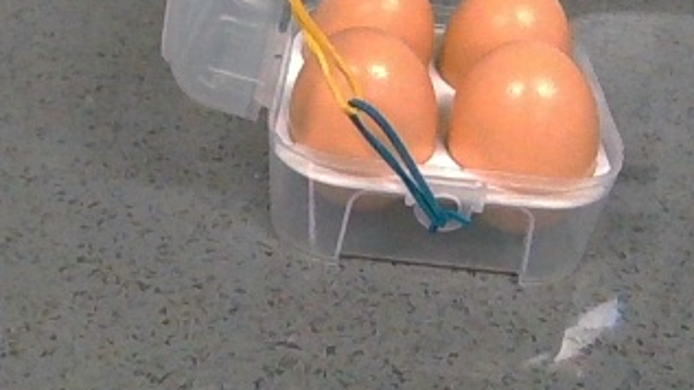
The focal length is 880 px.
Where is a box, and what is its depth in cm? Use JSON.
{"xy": [235, 58], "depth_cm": 23.8}
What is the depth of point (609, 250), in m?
0.263
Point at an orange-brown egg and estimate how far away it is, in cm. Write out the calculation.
Pixel: (511, 7)
Edges: (444, 41), (561, 5)
Size in the image = √((561 − 444)² + (41 − 5)²) = 122 px
Real size ≈ 3.8 cm
Distance = focal length × real size / size in the image = 880 × 3.8 / 122 = 27.4 cm
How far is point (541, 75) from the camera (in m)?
0.235
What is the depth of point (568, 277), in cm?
25.3
